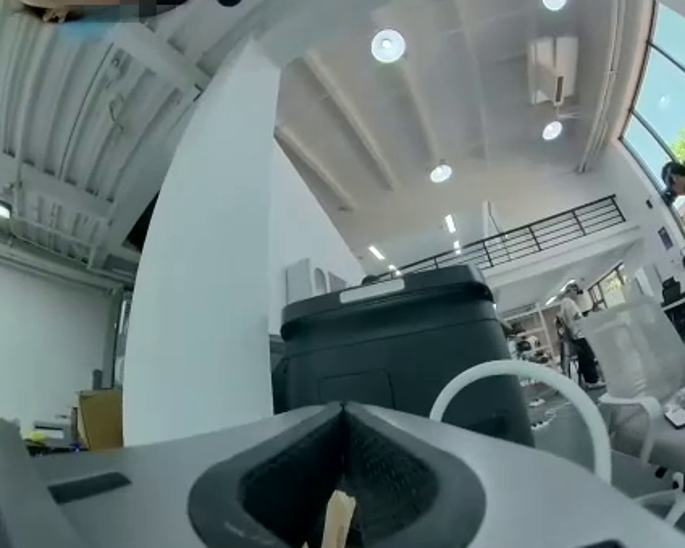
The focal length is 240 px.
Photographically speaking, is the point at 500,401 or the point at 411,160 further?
the point at 411,160

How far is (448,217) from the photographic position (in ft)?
18.30

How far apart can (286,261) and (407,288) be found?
1886 millimetres

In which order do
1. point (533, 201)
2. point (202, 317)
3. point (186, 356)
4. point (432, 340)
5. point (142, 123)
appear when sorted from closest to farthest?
point (186, 356)
point (202, 317)
point (432, 340)
point (142, 123)
point (533, 201)

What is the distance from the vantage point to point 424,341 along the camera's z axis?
461 millimetres

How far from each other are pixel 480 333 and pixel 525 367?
274 mm

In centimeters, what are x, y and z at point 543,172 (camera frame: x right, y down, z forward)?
(472.6, -245.5, 455.7)

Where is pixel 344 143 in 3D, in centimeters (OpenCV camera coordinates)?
(4.8, -278.7, 484.8)

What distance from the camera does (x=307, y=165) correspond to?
5.20m

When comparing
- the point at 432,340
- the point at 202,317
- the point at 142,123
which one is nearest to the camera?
the point at 202,317

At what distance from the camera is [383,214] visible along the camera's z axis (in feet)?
20.22

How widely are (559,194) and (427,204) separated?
3.19 m

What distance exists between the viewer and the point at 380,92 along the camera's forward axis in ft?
12.78

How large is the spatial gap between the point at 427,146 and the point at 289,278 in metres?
4.68

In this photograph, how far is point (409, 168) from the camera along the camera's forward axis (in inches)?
215.68

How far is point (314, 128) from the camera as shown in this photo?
14.692 ft

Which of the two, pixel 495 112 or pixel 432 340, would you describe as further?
pixel 495 112

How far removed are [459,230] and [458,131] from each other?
2249 millimetres

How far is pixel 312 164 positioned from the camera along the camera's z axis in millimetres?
5134

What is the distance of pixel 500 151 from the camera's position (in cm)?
488.5

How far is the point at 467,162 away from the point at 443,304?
245.74 inches

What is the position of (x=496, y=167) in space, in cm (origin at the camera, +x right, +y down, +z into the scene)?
(367.1, -258.4, 501.3)

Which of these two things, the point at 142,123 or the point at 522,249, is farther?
the point at 522,249
